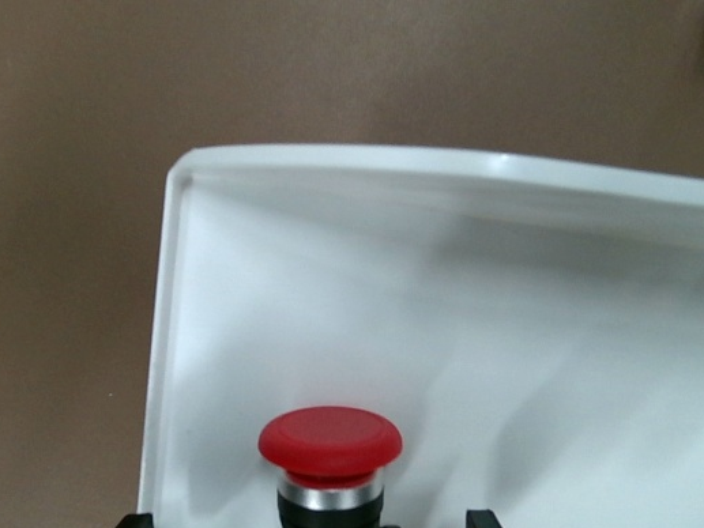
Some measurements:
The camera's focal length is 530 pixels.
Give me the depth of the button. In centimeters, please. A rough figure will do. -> About 14 cm.
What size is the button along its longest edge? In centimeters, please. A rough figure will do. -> About 4 cm.
